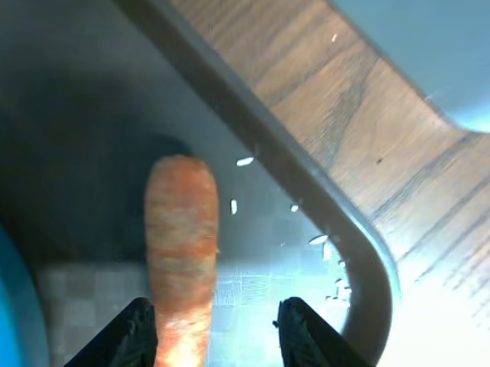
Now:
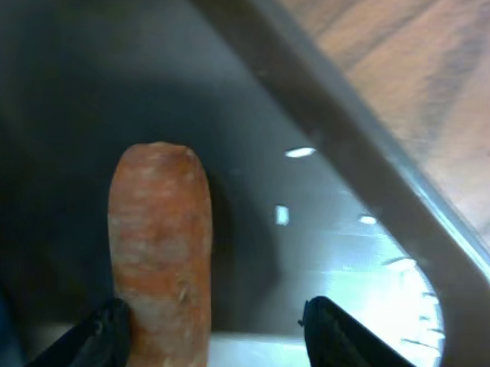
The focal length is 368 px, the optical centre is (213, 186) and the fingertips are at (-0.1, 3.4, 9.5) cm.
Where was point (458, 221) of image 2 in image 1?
[357, 212]
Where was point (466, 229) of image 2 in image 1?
[363, 217]
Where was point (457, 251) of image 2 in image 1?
[358, 233]
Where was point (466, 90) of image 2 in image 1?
[357, 117]
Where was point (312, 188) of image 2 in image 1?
[255, 187]
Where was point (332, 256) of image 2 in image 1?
[272, 237]
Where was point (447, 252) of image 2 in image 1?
[351, 232]
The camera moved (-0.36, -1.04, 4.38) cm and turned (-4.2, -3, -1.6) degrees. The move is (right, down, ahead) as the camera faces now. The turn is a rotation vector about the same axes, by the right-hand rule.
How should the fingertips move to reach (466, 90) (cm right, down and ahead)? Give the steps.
Same point in image 1: (357, 117)
Lens distortion: small
Without the rotation = (357, 117) rotated by (4.2, 3, 1.6) degrees = (385, 91)
Shift in x = 385 - 466 = -81 px
Pixels from centre = 385 - 213 = 172 px
Depth = (focal length * move right - pixels from centre * move ahead) / shift = (368 * (-0.36) - 172 * 4.38) / (-81) = (-132.48 - 753.36) / (-81) = -885.84 / (-81) = 10.9 cm
Right of the camera = (x - centre x) * depth / focal length = (466 - 213) * 10.9 / 368 = 7.5 cm
Down from the camera = (y - centre y) * depth / focal length = (90 - 186) * 10.9 / 368 = -2.8 cm
Offset = (right, down, depth) - fingertips = (7.5, -2.8, 10.9) - (-0.1, 3.4, 9.5) = (7.6, -6.2, 1.4) cm
Between the fingers? no
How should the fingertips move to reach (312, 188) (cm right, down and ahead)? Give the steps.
Same point in image 1: (255, 187)
Lens distortion: small
Without the rotation = (255, 187) rotated by (4.2, 3, 1.6) degrees = (275, 161)
Shift in x = 275 - 312 = -37 px
Pixels from centre = 275 - 213 = 62 px
Depth = (focal length * move right - pixels from centre * move ahead) / shift = (368 * (-0.36) - 62 * 4.38) / (-37) = (-132.48 - 271.56) / (-37) = -404.04 / (-37) = 10.9 cm
Right of the camera = (x - centre x) * depth / focal length = (312 - 213) * 10.9 / 368 = 2.9 cm
Down from the camera = (y - centre y) * depth / focal length = (188 - 186) * 10.9 / 368 = 0.1 cm
Offset = (right, down, depth) - fingertips = (2.9, 0.1, 10.9) - (-0.1, 3.4, 9.5) = (3.0, -3.3, 1.4) cm
Between the fingers? no
